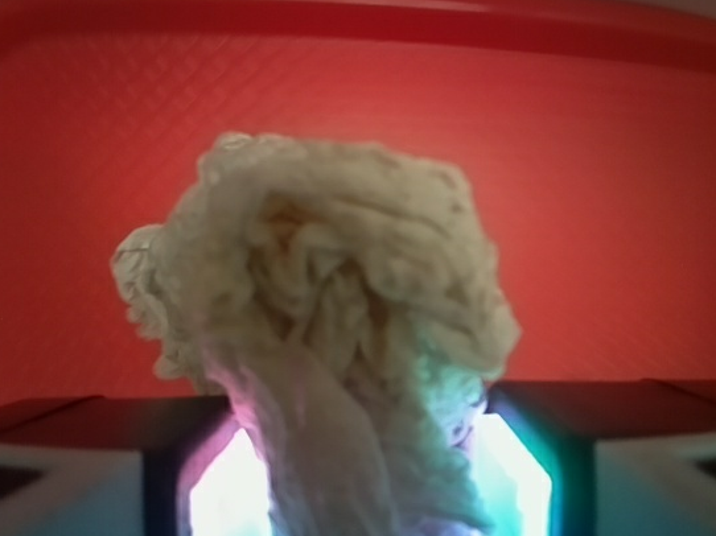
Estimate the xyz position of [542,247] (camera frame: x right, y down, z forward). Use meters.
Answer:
(0.084, -0.009, 0.197)

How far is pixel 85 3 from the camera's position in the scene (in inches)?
6.16

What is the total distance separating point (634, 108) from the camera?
0.193 m

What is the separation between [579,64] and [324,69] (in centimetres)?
11.4

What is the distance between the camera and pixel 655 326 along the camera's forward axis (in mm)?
209

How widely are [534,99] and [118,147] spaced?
178 millimetres

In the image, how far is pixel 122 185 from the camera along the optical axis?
17.6 cm

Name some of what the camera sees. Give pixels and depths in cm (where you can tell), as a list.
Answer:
- crumpled off-white paper (324, 339)
- orange tray (621, 140): 19.5 cm

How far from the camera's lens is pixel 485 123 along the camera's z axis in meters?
0.188

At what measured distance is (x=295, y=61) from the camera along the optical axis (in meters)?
0.176

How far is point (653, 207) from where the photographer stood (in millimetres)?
201

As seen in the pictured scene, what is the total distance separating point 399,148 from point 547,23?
0.082 metres

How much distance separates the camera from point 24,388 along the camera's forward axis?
183mm

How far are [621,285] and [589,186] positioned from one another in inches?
2.00

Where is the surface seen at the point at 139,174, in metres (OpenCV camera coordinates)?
(-0.090, -0.038, 0.176)
